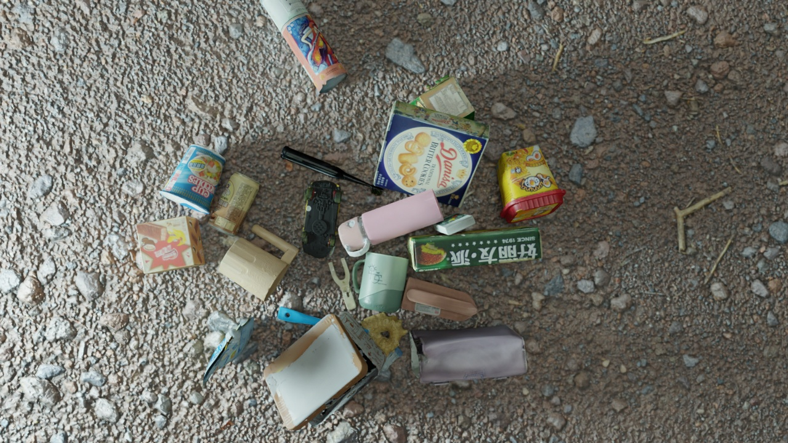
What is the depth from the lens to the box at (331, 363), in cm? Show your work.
Edge pixels: (279, 414), (368, 335)
Actual span across the line of sight: about 21.4 cm
Span in pixels = sqrt((368 - 279)^2 + (414 - 335)^2) = 119 px
Focal length: about 560 px
Distance from the camera = focal length * actual span / span in pixels = 560 * 21.4 / 119 = 100.7 cm
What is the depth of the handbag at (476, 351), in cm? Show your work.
Edge pixels: (411, 358), (525, 351)
Actual span across the line of sight: about 21.4 cm
Span in pixels = sqrt((525 - 411)^2 + (358 - 351)^2) = 114 px
Distance from the camera = focal length * actual span / span in pixels = 560 * 21.4 / 114 = 105.1 cm
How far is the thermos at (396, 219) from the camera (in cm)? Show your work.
Edge pixels: (341, 243), (437, 202)
Actual span across the line of sight: about 20.1 cm
Span in pixels = sqrt((437 - 341)^2 + (243 - 202)^2) = 104 px
Distance from the camera = focal length * actual span / span in pixels = 560 * 20.1 / 104 = 108.2 cm
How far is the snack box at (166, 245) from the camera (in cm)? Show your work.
Edge pixels: (138, 250), (201, 240)
Actual span across the line of sight: about 12.0 cm
Span in pixels = sqrt((201 - 138)^2 + (250 - 240)^2) = 64 px
Distance from the camera = focal length * actual span / span in pixels = 560 * 12.0 / 64 = 105.0 cm
